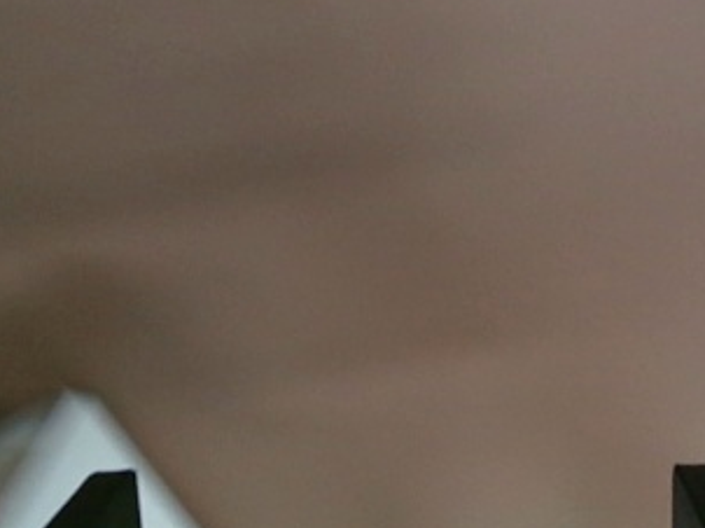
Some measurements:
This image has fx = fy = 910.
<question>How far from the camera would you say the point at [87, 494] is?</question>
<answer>Roughly 14.7 centimeters</answer>
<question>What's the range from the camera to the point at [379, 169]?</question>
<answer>Roughly 56.3 centimeters</answer>
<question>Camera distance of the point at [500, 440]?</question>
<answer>Roughly 65.2 centimeters</answer>
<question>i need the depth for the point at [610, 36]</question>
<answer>Roughly 51.2 centimeters</answer>
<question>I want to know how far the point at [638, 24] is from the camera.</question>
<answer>Roughly 50.7 centimeters</answer>
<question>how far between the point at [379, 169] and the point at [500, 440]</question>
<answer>Roughly 22.2 centimeters</answer>
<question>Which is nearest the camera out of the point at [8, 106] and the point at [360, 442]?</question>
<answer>The point at [8, 106]</answer>
